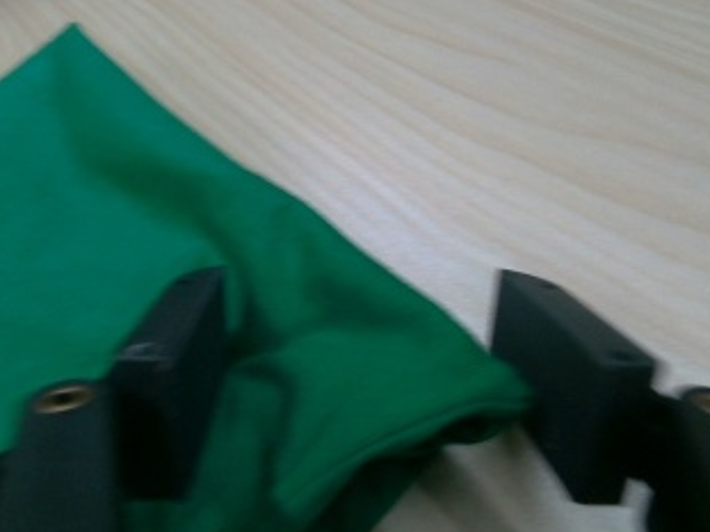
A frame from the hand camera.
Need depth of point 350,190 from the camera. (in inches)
I'd say 5.5 inches.
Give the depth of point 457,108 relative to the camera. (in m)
Close to 0.155 meters.
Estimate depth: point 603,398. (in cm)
That's 6.6 centimeters.
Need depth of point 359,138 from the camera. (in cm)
Roughly 15.1 centimeters from the viewpoint.
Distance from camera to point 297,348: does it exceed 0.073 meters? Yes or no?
Yes
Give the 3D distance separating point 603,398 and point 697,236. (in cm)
approx 8.2 centimeters
